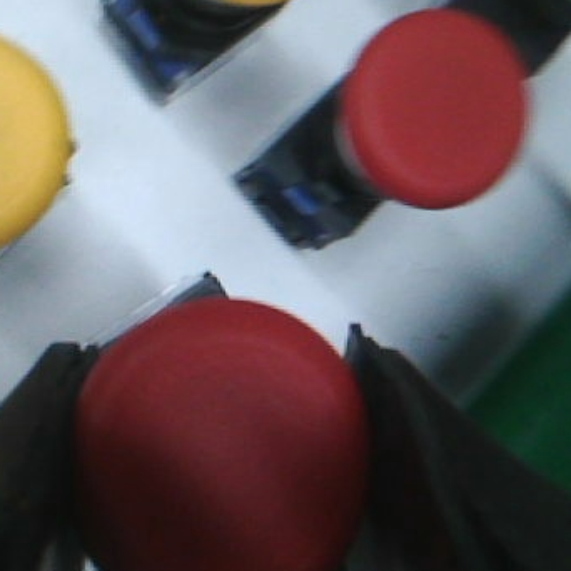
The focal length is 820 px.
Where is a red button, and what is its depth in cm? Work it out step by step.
Pixel: (222, 436)
Endpoints: (77, 462), (366, 462)
Span in the image = 366 - 77 = 289 px
True span ≈ 3.6 cm
Depth = focal length × true span / span in the image = 820 × 3.6 / 289 = 10.2 cm
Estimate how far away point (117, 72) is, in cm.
22.5
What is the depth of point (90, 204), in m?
0.220
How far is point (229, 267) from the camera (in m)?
0.227
